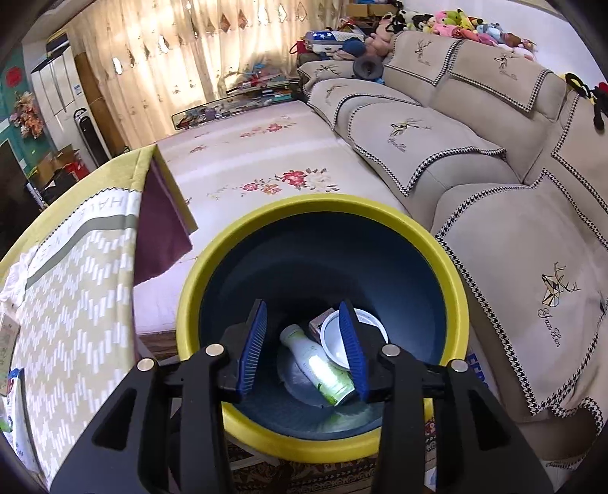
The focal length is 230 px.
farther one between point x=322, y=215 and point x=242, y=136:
point x=242, y=136
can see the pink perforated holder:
0
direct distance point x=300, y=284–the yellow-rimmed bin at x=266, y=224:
104mm
